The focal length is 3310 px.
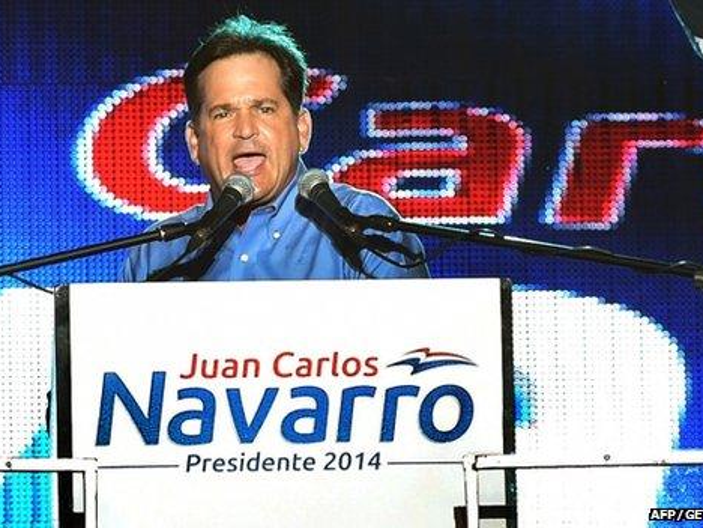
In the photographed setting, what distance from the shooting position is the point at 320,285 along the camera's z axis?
5597 millimetres

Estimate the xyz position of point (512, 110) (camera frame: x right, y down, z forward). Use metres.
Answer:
(0.49, -0.47, 10.10)

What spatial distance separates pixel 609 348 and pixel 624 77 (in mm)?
828

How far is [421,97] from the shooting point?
10.1m

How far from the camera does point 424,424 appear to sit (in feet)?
18.3

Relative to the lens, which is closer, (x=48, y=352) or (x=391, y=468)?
(x=391, y=468)

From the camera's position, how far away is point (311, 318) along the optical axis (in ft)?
18.4

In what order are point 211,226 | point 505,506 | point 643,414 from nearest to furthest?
point 505,506
point 211,226
point 643,414

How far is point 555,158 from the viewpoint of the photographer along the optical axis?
10116 millimetres

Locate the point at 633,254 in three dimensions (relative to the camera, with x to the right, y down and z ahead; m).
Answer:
(0.86, -0.03, 10.14)

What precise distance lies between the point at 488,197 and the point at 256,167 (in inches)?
38.0

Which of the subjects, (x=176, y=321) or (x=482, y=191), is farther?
(x=482, y=191)

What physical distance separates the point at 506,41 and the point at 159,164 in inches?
44.2

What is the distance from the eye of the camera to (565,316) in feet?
33.2

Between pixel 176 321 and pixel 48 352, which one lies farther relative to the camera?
pixel 48 352

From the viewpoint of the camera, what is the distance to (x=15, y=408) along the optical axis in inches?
393

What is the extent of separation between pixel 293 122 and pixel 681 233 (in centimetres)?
131

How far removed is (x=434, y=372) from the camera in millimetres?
5588

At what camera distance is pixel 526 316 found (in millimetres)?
10107

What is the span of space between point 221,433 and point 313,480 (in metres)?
0.17

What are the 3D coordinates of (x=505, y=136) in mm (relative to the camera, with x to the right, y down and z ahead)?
(468, -388, 10083)

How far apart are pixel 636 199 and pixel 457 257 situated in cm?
58

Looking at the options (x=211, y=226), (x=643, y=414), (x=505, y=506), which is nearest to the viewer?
(x=505, y=506)
